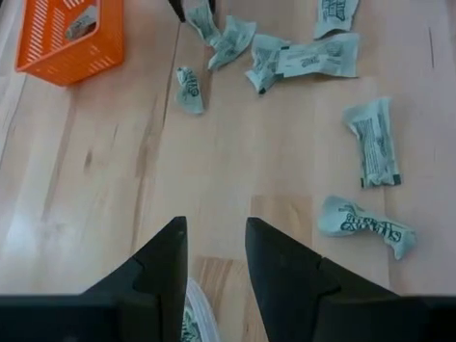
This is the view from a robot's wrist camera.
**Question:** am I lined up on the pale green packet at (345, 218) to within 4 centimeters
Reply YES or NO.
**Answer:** NO

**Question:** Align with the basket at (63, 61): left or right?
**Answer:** Left

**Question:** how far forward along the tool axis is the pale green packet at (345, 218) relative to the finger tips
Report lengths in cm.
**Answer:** About 7.8 centimeters

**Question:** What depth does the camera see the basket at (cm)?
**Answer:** About 32.4 centimeters

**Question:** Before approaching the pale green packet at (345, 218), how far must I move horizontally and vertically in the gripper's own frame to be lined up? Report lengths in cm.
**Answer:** Right 8.8 centimeters and down 3.6 centimeters

